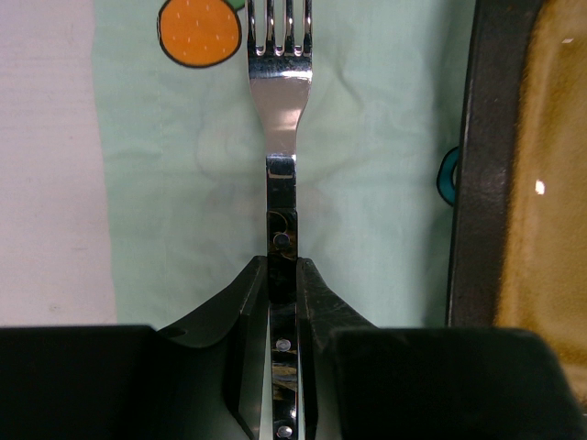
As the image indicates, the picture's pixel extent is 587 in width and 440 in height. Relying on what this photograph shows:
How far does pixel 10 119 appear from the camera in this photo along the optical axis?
0.528ft

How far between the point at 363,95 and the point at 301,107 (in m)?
0.027

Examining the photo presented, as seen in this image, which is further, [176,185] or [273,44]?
[176,185]

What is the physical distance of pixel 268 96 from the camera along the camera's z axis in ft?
0.445

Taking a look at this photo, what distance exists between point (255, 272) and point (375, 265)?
5.7 cm

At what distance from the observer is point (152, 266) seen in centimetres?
16.4

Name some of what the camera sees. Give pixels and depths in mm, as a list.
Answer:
- fork (282, 110): 136 mm

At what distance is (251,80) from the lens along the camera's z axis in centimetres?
13.5

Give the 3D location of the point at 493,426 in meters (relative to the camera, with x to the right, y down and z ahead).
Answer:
(0.016, 0.016, 0.029)

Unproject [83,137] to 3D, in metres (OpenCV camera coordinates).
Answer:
(-0.095, -0.039, 0.159)

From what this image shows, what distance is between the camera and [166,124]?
15.3cm

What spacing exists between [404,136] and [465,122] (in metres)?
0.027

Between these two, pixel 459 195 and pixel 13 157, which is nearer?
pixel 459 195

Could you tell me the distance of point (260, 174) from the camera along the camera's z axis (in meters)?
0.152

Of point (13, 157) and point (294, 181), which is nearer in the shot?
point (294, 181)

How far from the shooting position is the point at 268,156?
0.452 feet

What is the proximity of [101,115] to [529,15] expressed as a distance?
0.546 feet

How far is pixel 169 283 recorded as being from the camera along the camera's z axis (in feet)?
0.541
